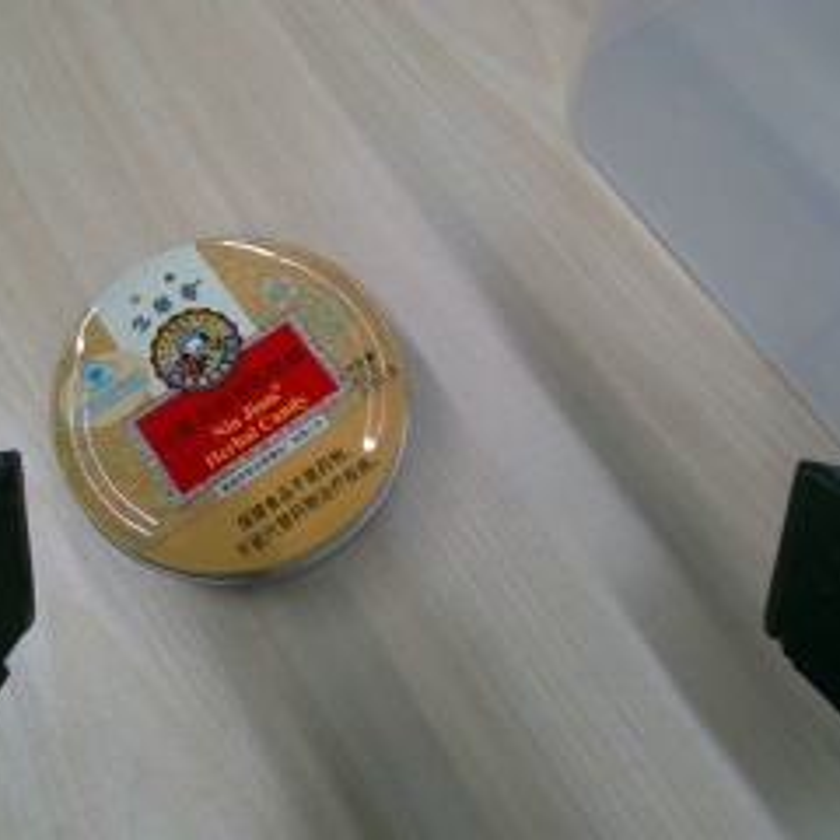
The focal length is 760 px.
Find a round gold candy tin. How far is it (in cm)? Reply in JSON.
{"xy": [232, 421], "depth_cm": 14.7}
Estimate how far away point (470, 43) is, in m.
0.203
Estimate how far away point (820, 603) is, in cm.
8.1
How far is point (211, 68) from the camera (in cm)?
20.5
